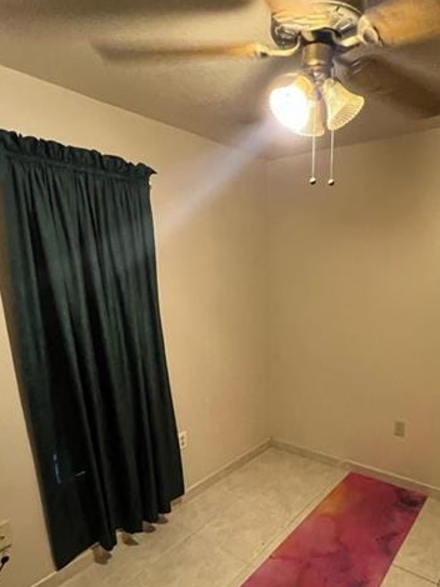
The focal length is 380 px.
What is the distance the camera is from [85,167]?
1.88 meters

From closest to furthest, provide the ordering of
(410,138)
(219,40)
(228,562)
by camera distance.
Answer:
(219,40) < (228,562) < (410,138)

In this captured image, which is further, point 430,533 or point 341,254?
point 341,254

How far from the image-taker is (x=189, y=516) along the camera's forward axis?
2142 mm

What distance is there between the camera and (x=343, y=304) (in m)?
2.53

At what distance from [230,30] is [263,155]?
1472mm

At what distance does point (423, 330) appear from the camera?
2.17 m

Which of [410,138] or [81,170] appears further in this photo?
[410,138]

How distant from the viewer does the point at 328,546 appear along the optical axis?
1.76 metres

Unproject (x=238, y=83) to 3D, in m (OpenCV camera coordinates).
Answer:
(0.10, -0.83, 1.76)

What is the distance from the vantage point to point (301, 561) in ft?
5.50

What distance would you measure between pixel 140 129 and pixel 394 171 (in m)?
1.41

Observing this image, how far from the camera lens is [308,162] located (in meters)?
2.73

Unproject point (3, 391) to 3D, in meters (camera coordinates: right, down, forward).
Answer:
(-0.87, 0.42, 1.65)

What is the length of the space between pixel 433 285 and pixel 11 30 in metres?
2.13

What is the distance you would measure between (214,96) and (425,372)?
1852 millimetres

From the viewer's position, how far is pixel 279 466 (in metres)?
2.63

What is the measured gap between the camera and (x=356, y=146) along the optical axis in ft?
8.05

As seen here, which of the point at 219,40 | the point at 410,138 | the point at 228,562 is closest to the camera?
the point at 219,40

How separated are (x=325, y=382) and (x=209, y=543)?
1321mm

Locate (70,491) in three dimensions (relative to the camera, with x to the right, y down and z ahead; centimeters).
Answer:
(-69, 94, 175)

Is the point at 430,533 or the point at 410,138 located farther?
the point at 410,138

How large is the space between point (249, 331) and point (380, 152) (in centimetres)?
140
